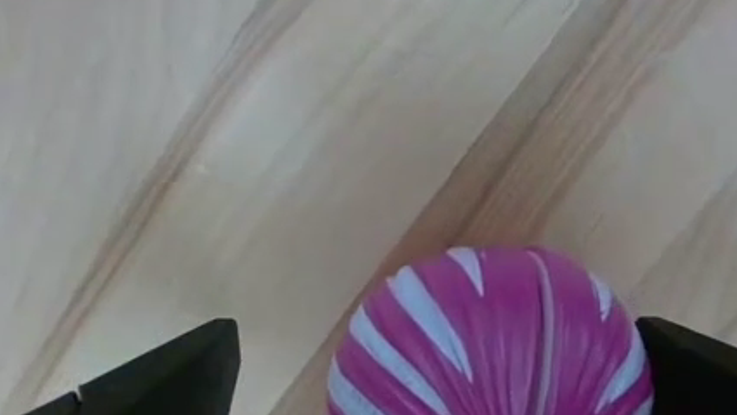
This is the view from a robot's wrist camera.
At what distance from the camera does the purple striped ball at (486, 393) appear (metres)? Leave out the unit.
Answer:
0.082
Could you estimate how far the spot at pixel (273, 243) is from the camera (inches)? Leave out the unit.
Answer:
4.5
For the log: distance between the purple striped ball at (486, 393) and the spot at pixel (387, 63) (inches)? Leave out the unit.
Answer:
2.4
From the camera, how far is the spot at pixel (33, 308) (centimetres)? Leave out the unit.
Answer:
11.6
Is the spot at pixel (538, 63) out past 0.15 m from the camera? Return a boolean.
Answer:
false
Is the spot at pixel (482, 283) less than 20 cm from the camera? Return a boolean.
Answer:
true
